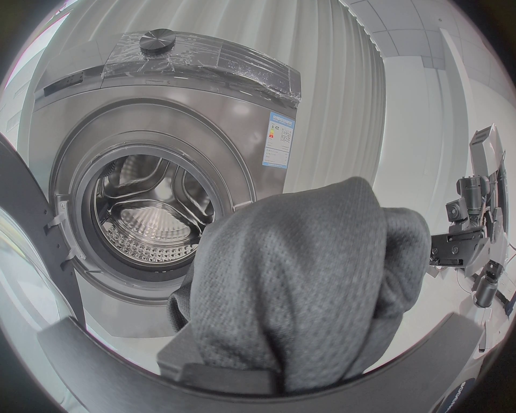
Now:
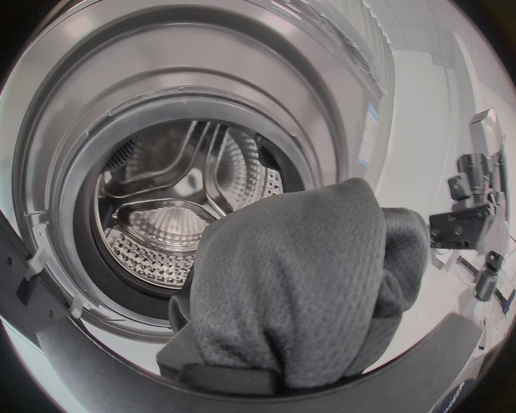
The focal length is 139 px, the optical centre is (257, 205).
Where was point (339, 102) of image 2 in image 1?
[224, 124]
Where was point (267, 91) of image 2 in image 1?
[165, 134]
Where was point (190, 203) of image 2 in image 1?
[164, 204]
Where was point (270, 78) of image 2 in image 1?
[166, 126]
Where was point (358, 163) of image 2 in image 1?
[264, 166]
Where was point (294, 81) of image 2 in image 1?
[181, 123]
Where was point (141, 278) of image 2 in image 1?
[117, 248]
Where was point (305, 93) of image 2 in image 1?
[190, 127]
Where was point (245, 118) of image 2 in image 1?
[153, 151]
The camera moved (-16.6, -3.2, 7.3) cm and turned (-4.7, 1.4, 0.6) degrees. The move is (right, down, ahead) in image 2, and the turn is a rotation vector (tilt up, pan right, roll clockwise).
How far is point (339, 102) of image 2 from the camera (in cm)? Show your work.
Same point in image 1: (224, 124)
Lens distortion: too large to triangulate
Depth ~ 13.1 cm
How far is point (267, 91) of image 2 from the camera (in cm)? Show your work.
Same point in image 1: (165, 134)
Lens distortion: too large to triangulate
Depth ~ 10.1 cm
